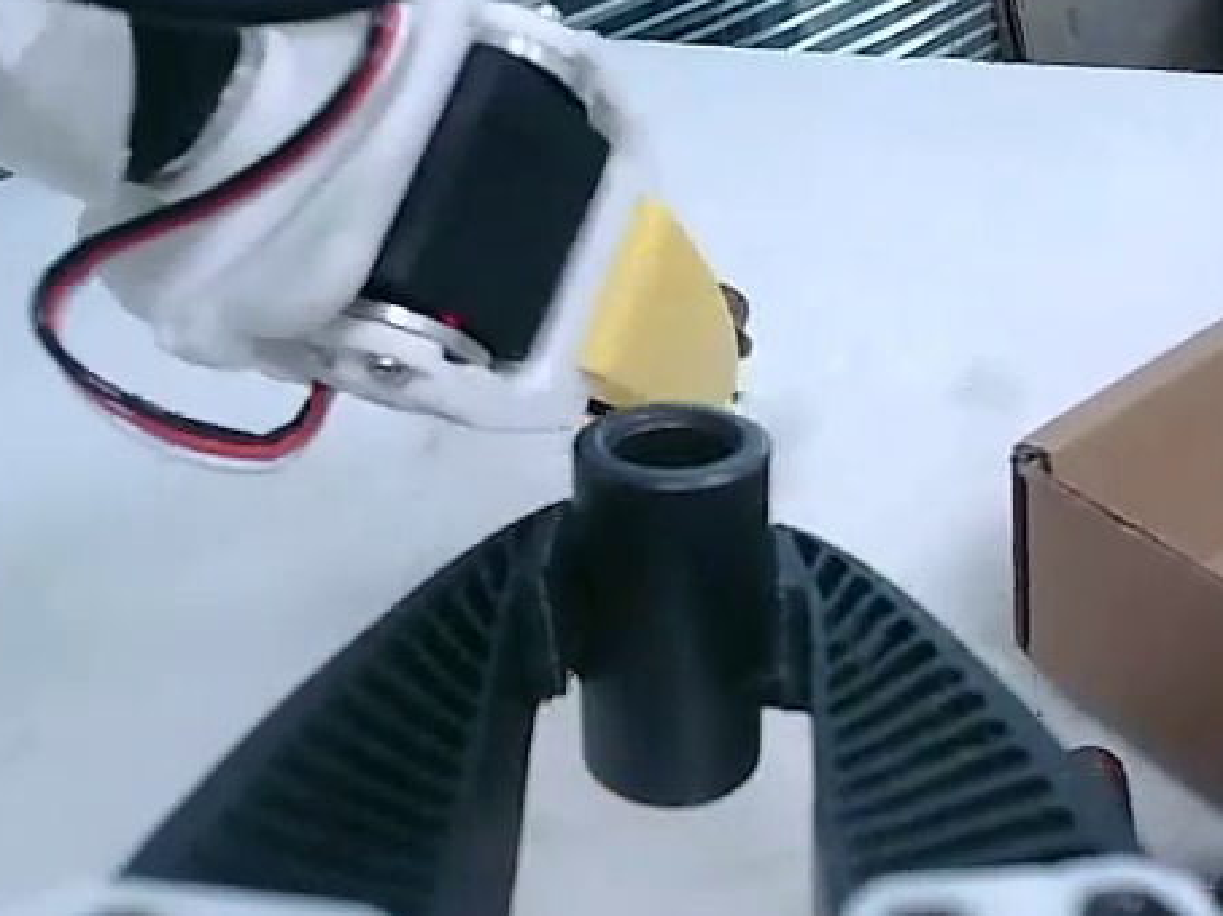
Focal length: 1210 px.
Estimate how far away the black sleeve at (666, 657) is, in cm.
13.0
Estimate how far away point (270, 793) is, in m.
0.09
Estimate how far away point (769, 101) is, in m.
0.50
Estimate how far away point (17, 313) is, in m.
0.42
